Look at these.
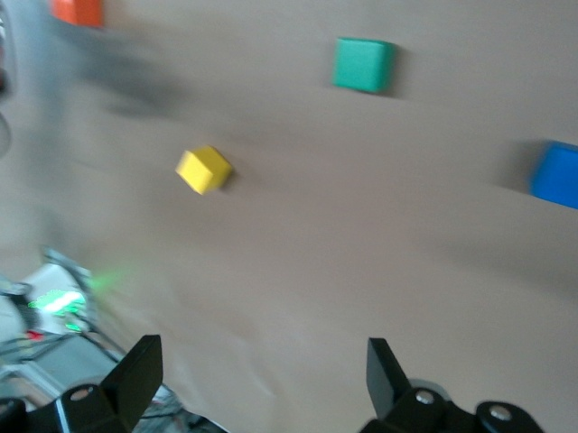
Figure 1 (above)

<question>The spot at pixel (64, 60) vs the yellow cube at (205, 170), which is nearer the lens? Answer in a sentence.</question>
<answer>The nearer one is the yellow cube at (205, 170).</answer>
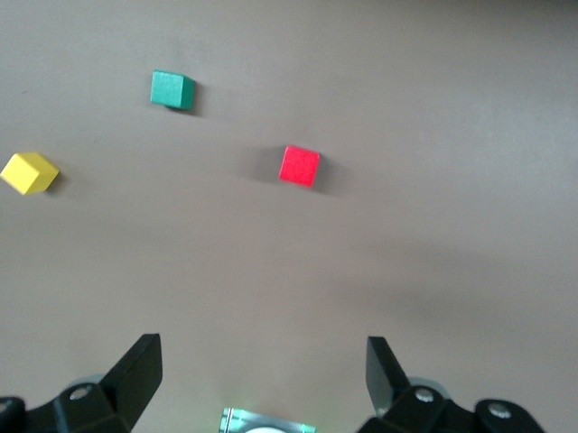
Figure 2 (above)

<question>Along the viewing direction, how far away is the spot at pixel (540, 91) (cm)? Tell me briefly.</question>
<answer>Close to 55.7 cm.</answer>
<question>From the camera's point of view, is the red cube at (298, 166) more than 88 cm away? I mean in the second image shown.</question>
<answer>No.</answer>
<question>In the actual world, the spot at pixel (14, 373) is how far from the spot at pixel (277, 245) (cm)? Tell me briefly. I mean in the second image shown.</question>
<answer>Somewhere around 62.4 cm.</answer>
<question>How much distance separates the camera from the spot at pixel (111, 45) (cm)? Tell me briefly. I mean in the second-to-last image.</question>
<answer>Roughly 59.7 cm.</answer>
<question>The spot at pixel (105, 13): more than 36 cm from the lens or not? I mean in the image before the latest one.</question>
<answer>Yes.</answer>
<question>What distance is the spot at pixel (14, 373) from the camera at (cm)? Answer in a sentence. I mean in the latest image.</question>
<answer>Its depth is about 72.4 cm.</answer>
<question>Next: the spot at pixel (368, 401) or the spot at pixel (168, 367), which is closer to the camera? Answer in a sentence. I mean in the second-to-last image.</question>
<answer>It's the spot at pixel (368, 401).</answer>
